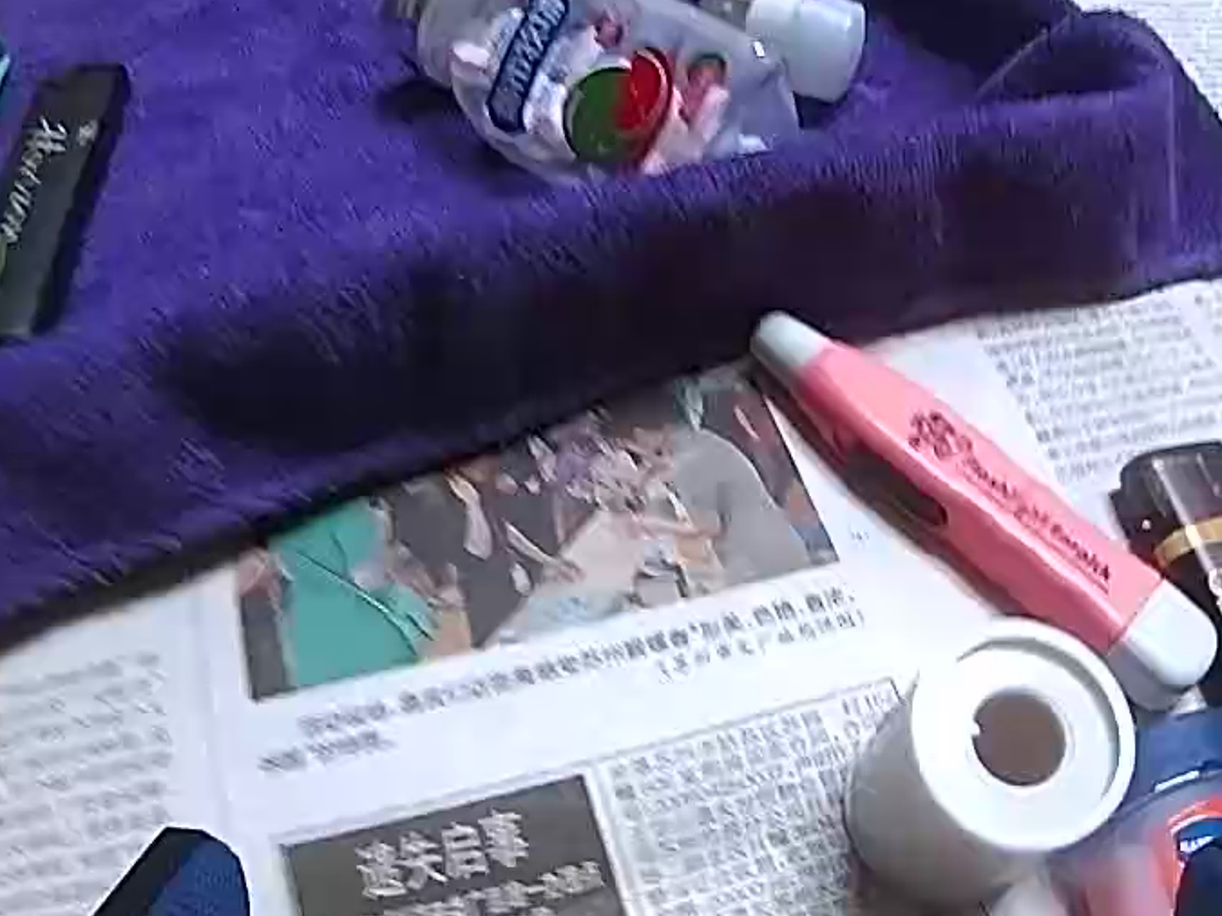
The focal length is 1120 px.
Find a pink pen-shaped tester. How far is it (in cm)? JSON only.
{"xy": [969, 498], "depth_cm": 16.3}
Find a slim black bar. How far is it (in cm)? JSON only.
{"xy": [37, 209], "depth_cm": 17.1}
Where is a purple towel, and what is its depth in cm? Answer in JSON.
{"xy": [299, 353], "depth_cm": 14.2}
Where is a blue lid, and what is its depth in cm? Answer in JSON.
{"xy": [1215, 748], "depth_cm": 13.5}
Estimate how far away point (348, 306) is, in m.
0.14
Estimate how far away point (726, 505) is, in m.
0.17
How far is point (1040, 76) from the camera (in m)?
0.20
